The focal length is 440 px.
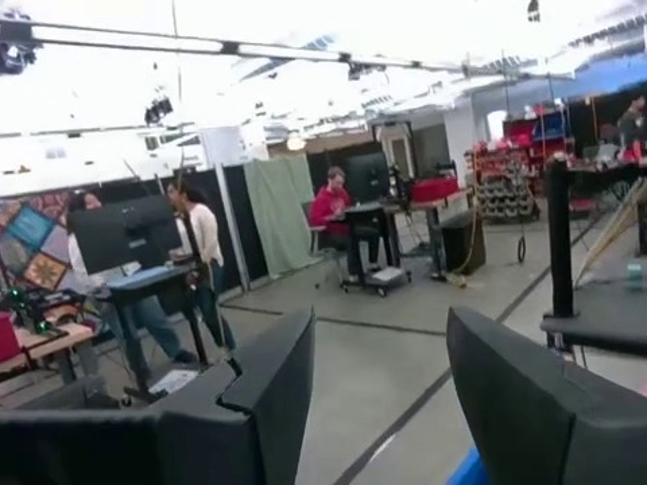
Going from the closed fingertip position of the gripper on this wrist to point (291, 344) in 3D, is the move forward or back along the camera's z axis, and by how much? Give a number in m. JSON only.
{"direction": "back", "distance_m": 0.026}

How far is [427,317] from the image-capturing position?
4195 millimetres

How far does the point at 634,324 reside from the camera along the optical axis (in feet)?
3.279

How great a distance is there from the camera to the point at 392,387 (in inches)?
119.10

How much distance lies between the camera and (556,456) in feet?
0.196

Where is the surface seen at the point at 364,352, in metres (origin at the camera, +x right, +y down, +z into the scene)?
(0.354, 0.936, 3.697)

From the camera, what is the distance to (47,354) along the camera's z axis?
8.539 feet

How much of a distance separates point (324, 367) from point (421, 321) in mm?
1097

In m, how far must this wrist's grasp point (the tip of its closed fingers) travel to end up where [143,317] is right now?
4.258

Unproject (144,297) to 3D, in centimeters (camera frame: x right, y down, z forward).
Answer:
(-130.7, 40.2, 324.9)

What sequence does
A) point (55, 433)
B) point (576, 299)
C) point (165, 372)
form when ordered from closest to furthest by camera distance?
point (55, 433) → point (576, 299) → point (165, 372)

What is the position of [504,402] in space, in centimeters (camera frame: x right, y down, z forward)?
(3.2, 2.8, 7.4)

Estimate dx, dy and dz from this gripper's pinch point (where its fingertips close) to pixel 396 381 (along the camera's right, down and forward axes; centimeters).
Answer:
(51.2, 97.6, 297.2)

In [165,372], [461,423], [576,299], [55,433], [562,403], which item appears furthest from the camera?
[165,372]

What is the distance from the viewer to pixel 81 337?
265.1cm

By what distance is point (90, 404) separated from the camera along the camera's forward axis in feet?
8.034

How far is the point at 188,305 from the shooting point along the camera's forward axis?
11.484 ft

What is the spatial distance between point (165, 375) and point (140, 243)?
1194mm

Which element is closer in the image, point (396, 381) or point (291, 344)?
point (291, 344)

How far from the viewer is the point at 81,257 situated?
119.42 inches

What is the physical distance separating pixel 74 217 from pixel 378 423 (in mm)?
2412

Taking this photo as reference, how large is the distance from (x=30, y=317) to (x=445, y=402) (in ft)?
8.796

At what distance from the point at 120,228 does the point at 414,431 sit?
2.427m

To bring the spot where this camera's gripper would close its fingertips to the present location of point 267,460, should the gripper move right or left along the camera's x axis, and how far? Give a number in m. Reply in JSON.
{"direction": "left", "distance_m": 0.023}

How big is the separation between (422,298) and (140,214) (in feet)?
9.737

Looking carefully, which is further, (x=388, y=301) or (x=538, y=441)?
(x=388, y=301)

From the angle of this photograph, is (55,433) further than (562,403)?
No
